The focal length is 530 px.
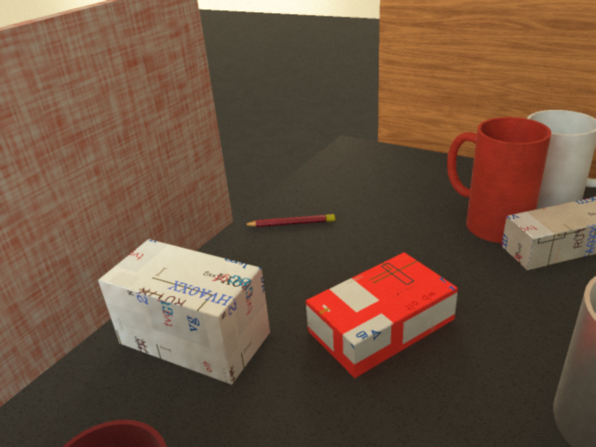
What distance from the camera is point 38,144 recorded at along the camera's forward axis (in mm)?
695

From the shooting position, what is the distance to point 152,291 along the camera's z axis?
1.391 feet

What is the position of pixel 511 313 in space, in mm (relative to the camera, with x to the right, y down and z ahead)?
(192, 81, 481)

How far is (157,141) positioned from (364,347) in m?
0.58

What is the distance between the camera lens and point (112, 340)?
1.599 ft

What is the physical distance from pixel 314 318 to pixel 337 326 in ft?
0.11

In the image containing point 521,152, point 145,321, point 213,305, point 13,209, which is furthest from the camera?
point 13,209

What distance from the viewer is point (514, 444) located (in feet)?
1.22

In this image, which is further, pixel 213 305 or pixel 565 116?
pixel 565 116

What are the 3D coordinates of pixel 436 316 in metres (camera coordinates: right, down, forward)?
(0.119, 0.080, 0.459)

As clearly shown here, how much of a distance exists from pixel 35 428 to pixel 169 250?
17.1 cm

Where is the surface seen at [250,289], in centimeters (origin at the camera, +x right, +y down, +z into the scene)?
(-3.8, 5.3, 43.2)

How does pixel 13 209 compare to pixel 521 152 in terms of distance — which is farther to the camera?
pixel 13 209

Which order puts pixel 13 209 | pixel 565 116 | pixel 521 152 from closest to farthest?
pixel 521 152, pixel 565 116, pixel 13 209

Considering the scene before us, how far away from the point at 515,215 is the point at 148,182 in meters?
0.58

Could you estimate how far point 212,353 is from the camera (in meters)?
0.42

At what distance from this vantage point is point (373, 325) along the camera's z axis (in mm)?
427

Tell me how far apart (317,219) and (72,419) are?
33.0 cm

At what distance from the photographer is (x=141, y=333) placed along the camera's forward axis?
0.46 meters

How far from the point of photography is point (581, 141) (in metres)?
0.56

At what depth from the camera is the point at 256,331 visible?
0.46 meters

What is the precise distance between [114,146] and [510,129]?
553 millimetres
